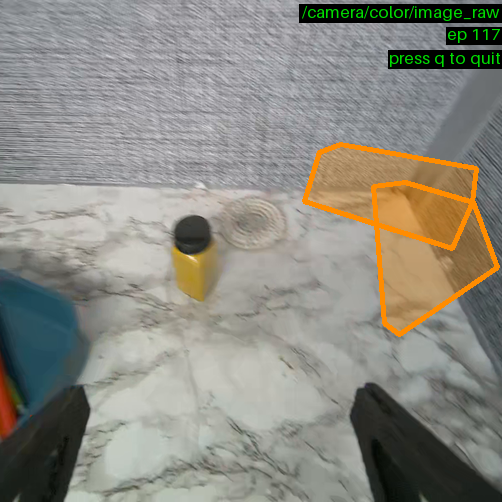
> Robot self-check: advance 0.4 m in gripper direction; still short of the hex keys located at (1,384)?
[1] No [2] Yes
1
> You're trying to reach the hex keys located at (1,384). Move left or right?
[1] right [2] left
2
